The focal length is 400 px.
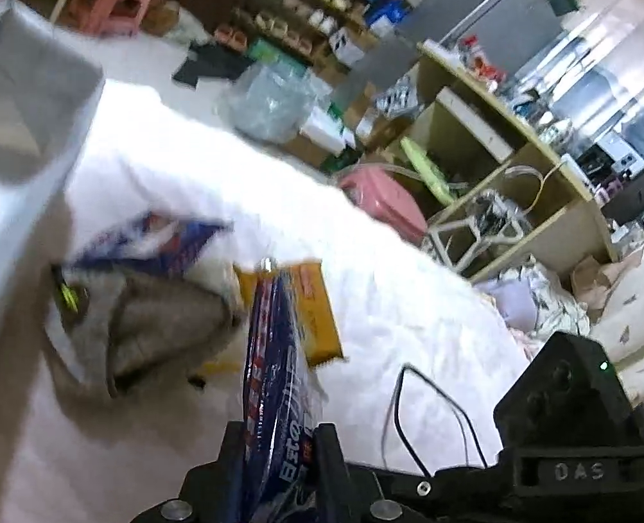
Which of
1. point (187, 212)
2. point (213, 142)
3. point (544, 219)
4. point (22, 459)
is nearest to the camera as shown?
point (22, 459)

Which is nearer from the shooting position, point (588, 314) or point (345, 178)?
point (588, 314)

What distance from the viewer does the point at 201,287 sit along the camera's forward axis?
0.19 metres

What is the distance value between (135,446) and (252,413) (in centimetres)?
12.8

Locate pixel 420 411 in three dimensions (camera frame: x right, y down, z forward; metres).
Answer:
(0.110, 0.157, 0.396)

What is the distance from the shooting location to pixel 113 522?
147mm

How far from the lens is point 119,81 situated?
1.07 meters

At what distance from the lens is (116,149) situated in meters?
0.32

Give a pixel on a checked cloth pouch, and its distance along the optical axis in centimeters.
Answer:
(137,331), 17.9 centimeters

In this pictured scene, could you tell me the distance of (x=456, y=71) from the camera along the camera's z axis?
1245 millimetres

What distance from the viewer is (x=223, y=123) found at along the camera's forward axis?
4.208ft

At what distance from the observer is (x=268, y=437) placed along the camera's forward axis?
100mm

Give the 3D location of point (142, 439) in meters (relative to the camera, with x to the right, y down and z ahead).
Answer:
(-0.100, 0.098, 0.189)

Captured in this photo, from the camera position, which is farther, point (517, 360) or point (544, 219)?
point (544, 219)

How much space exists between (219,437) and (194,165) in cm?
27.9

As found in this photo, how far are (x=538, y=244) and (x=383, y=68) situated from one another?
116.1cm

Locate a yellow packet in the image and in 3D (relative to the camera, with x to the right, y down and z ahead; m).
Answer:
(318, 313), at (-0.003, 0.041, 0.310)

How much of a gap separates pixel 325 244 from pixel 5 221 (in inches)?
13.49

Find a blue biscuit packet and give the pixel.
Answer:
(280, 402)

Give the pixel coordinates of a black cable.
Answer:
[399,413]

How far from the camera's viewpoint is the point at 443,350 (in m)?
0.53
